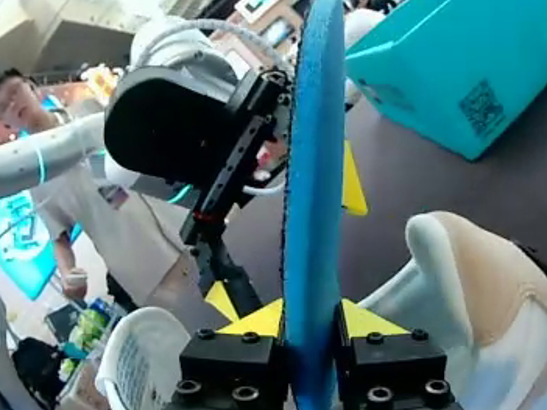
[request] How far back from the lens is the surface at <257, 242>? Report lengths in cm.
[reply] Maybe 63.3 cm.
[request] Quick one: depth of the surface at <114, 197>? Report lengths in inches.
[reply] 39.4 in, roughly.
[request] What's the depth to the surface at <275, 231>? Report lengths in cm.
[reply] It's 59.9 cm away.
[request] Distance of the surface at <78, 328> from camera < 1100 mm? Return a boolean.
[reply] false
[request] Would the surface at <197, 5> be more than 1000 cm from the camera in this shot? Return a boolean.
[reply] false
